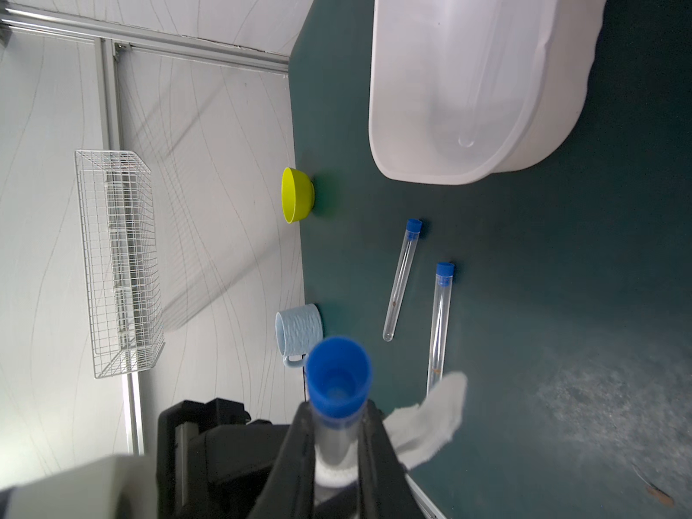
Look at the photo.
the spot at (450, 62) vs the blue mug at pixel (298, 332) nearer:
The spot at (450, 62).
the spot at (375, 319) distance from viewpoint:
0.424 m.
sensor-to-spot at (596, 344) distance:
0.190 m.
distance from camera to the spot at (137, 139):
0.609 m.
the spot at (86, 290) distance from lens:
0.569 m.
